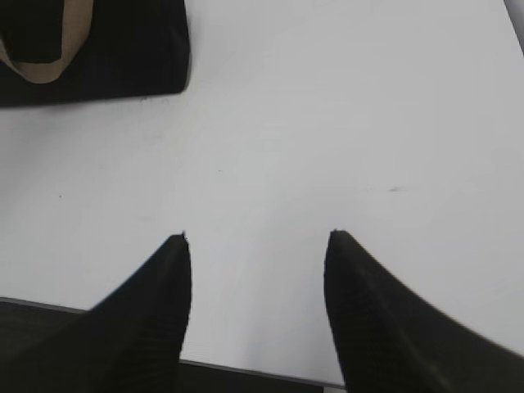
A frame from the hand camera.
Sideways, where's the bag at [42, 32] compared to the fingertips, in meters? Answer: 0.199 m left
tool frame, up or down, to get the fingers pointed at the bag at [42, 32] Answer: up
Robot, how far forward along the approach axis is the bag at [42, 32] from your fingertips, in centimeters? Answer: 31.3 cm
